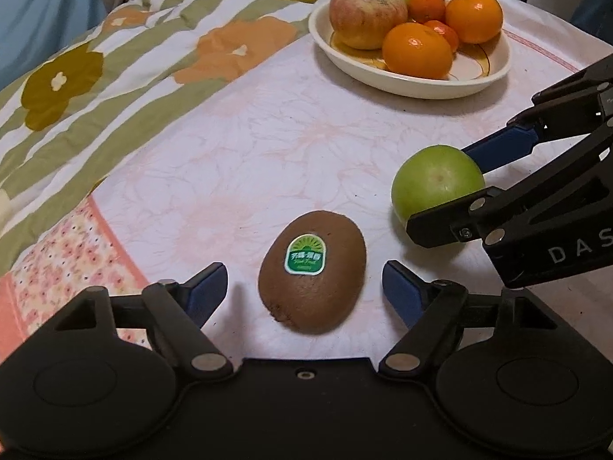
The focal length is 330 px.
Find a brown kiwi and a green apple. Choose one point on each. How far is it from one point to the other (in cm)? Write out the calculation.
Brown kiwi: at (310, 302), depth ≈ 14.0 cm
Green apple: at (437, 178), depth ≈ 14.9 cm
Offset across the image ≈ 8.2 cm
Depth offset = 14.9 - 14.0 = 0.9 cm
Straight-line distance = √(offset across the image² + depth offset²) = √(8.2² + 0.9²) = 8.2 cm
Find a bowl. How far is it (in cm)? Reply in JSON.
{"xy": [399, 80], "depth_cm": 22.3}
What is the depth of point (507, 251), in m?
0.08
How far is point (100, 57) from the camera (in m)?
0.61
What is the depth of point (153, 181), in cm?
22.9
